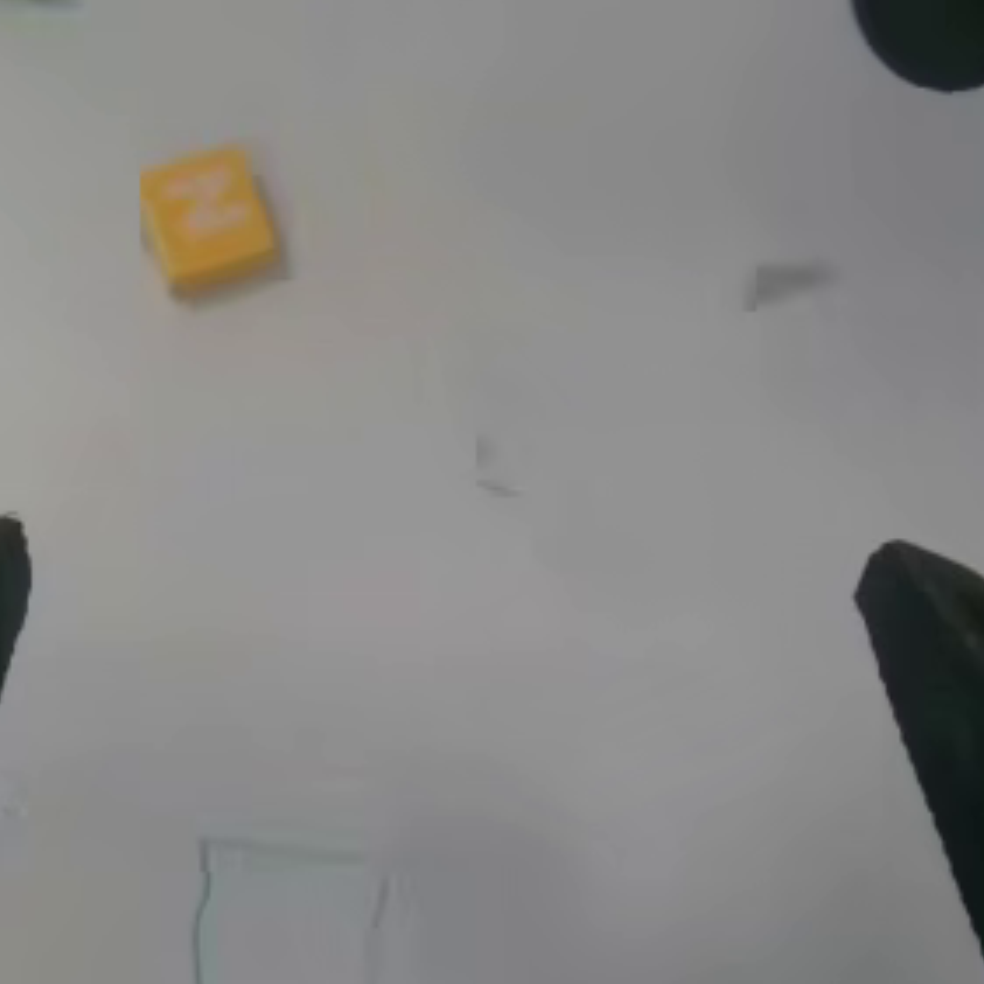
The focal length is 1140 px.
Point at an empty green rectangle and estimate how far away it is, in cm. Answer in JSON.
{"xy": [292, 936], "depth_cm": 30.7}
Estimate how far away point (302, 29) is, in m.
0.32
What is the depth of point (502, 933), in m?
0.31
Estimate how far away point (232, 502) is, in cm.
31.1
